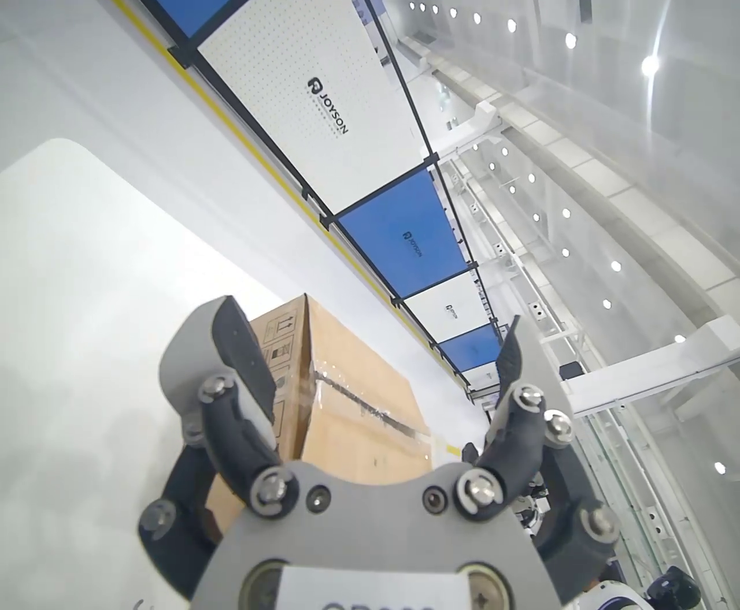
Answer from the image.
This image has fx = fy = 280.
The point at column 199, row 497 — depth? Use a full sentence.
Answer: The photo places the point at column 199, row 497 at a depth of 7 cm.
How far is the box at column 353, row 404 from where the picture was taken? Use a full sentence.
Answer: The scene depth at the box at column 353, row 404 is 33 cm.
Farther one, the point at column 256, row 121 or the point at column 507, row 211? Use a full sentence.
Answer: Of the point at column 256, row 121 and the point at column 507, row 211, the one with the larger depth is the point at column 507, row 211.
How far apart, point to point, are the box at column 353, row 404 and the point at column 126, row 135? Use a full sentence.
Answer: A straight line from the box at column 353, row 404 to the point at column 126, row 135 would be 152 cm long.
Which lies at the greater depth: the point at column 191, row 217 or the point at column 550, row 229? Use a full sentence.
Answer: Depth comparison of the point at column 191, row 217 and the point at column 550, row 229: the farther is the point at column 550, row 229.
How distant is the point at column 550, row 229 from the point at column 581, row 350? Use a full sentence.
Answer: The distance of the point at column 581, row 350 from the point at column 550, row 229 is about 281 cm.
